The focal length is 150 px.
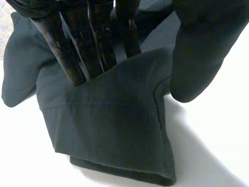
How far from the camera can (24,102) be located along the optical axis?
36.7 centimetres

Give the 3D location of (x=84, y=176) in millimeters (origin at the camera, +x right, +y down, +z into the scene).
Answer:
(-63, 127, 237)

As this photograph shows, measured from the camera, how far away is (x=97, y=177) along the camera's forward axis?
233mm

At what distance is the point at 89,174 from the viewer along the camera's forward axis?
0.238m

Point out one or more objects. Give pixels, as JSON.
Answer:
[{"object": "shorts", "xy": [109, 128]}]

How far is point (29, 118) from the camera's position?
332 millimetres

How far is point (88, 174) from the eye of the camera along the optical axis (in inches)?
9.34

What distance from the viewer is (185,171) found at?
0.217 meters

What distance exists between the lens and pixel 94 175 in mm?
235

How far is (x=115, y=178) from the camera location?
0.748 ft

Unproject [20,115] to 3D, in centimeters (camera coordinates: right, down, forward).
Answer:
(-23.7, 4.8, 34.2)
